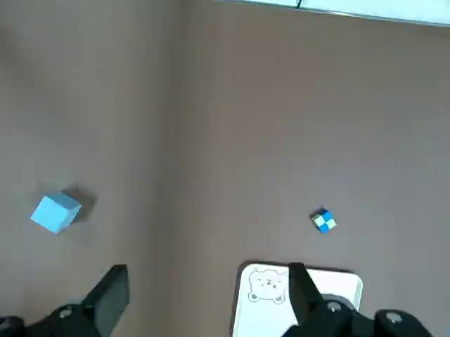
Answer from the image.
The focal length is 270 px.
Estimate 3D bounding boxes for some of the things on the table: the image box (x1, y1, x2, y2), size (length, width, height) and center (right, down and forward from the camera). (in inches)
light blue cube: [31, 192, 82, 234], [2.8, 2.7, 2.4], [-14.2, 3.7, 23.6] in
small Rubik's cube: [311, 209, 337, 233], [1.9, 1.7, 0.7], [9.3, 5.0, 25.8] in

